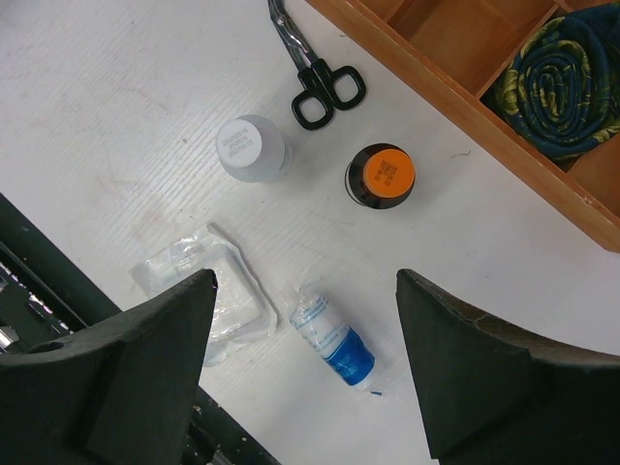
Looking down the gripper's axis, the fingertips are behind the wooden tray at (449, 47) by 227 mm.
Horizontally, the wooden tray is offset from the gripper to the right.
